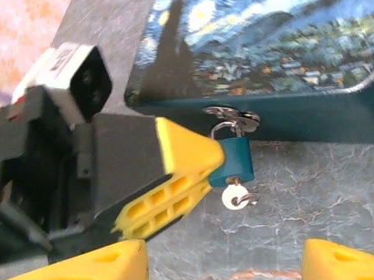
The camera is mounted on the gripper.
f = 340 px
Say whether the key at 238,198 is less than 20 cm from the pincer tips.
yes
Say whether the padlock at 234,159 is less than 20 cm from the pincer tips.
yes
